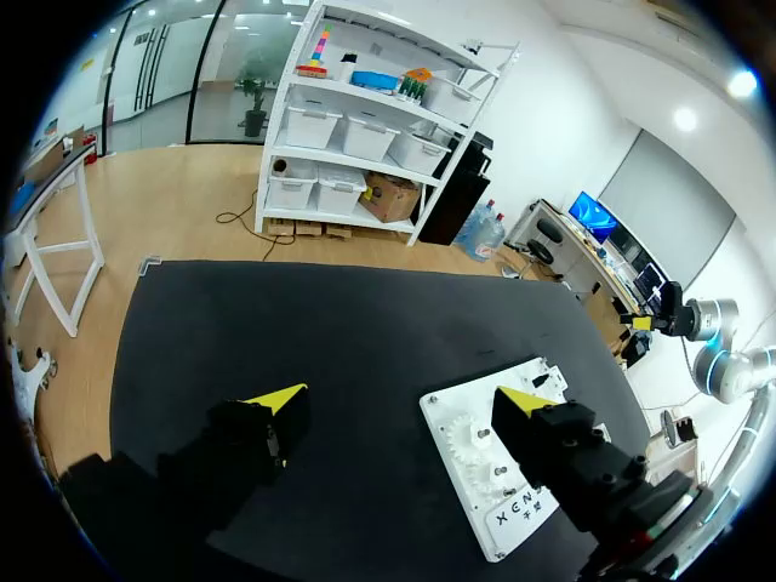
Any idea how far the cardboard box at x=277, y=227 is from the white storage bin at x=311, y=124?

25.6 inches

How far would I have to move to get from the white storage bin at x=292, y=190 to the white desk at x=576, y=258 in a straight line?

116.2 inches

